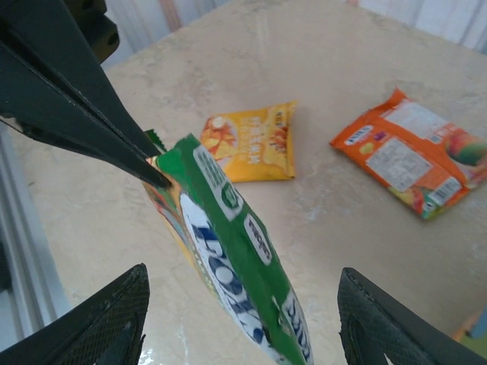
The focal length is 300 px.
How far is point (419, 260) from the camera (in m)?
0.324
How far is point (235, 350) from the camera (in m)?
0.308
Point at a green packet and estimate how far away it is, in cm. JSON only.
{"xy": [222, 237], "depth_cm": 11.3}
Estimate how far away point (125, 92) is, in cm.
58.6
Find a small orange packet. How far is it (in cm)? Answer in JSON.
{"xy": [421, 156], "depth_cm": 36.2}
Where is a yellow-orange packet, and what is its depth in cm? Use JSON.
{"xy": [249, 142], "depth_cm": 43.5}
